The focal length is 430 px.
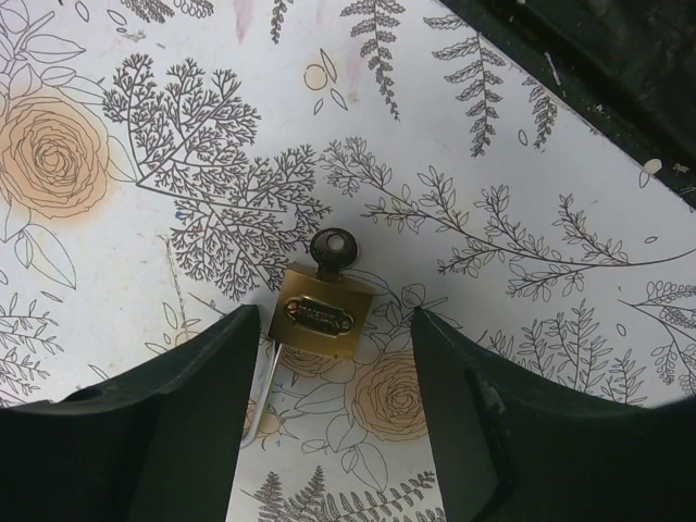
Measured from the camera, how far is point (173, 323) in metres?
0.154

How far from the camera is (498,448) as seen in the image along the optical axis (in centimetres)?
7.0

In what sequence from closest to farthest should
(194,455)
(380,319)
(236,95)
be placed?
(194,455) → (236,95) → (380,319)

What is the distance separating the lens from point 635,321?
0.498ft

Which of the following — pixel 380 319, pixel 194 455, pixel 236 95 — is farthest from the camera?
pixel 380 319

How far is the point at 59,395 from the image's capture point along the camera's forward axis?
16.2 cm

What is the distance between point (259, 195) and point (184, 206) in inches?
1.01

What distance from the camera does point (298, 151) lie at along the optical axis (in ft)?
0.448

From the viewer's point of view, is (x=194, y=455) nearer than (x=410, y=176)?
Yes

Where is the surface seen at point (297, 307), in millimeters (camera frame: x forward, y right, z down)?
(139, -14, 14)

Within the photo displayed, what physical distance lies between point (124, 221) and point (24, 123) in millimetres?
42

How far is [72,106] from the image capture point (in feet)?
0.437

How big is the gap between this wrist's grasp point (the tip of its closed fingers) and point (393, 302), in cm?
2.1

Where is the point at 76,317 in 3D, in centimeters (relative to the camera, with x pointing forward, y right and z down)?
(15.3, -9.5, 1.9)

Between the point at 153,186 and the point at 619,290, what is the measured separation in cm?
16.4

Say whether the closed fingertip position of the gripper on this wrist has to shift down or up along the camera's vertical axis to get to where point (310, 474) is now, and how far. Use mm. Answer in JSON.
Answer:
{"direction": "down", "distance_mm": 67}

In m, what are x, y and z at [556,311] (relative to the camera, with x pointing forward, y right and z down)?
(0.151, 0.077, 0.017)

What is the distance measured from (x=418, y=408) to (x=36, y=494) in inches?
5.37

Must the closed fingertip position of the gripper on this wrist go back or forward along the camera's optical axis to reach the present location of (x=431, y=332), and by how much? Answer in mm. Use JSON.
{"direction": "back", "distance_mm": 28}

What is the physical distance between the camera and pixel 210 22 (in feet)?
0.414

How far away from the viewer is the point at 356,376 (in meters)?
0.159

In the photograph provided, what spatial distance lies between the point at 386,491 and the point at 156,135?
0.524ft

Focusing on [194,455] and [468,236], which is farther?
[468,236]

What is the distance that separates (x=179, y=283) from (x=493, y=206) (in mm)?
110

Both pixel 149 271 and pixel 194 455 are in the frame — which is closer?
pixel 194 455

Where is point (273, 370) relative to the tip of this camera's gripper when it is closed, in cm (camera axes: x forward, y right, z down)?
(0.8, -2.3, 2.1)

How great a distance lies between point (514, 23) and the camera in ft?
0.417
